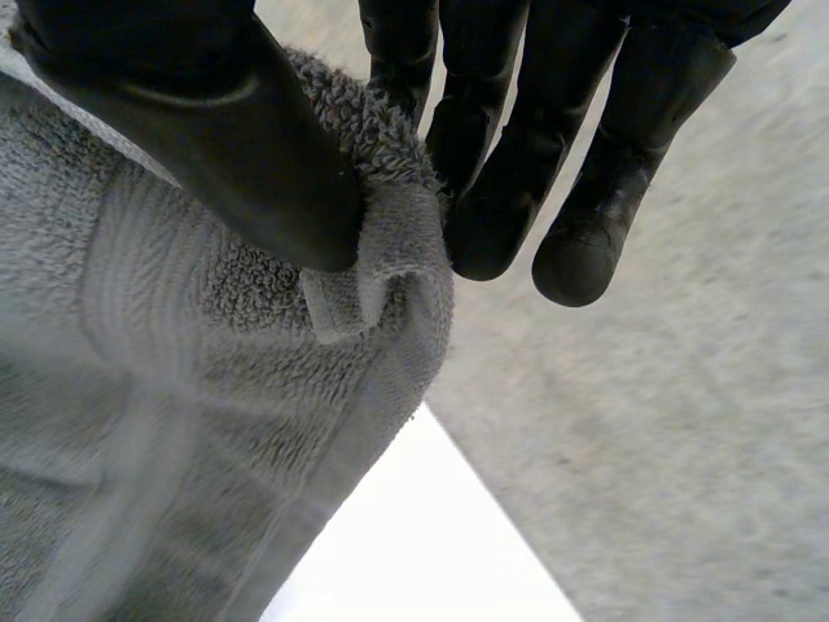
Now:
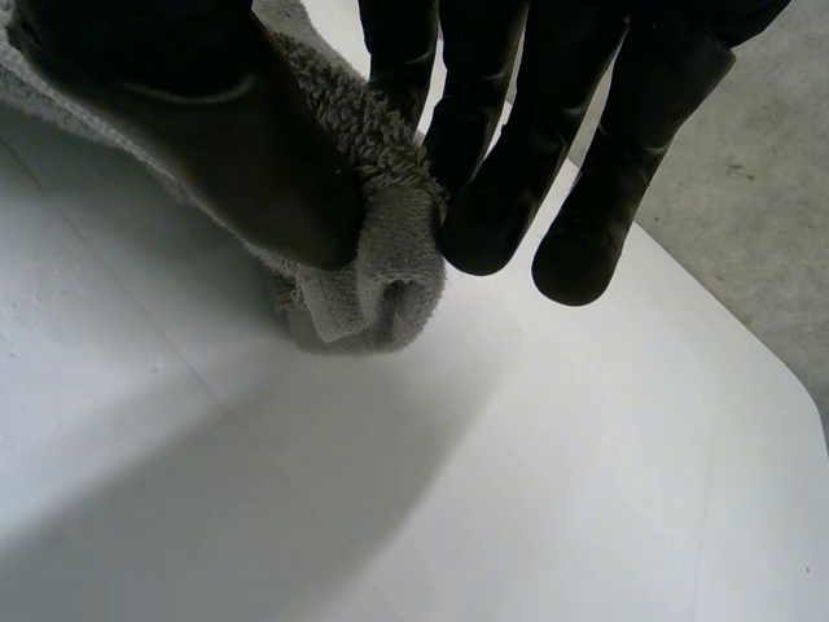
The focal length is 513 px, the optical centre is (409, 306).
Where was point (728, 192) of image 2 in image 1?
[559, 480]
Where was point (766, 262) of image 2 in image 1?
[586, 546]
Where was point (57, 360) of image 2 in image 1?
out of view
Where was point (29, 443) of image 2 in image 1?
out of view
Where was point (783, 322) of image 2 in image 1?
[598, 602]
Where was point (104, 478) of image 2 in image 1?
out of view
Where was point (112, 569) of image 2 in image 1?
out of view
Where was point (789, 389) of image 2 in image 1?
out of view
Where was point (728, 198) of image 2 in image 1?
[559, 485]
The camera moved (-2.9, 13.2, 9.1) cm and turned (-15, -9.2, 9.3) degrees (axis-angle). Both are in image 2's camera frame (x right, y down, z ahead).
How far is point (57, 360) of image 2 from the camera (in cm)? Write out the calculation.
Match in image 1: out of view, so can't triangulate
Estimated depth ~ 14.9 cm
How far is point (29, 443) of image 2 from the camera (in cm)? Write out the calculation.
Match in image 1: out of view, so can't triangulate
Estimated depth ~ 13.4 cm
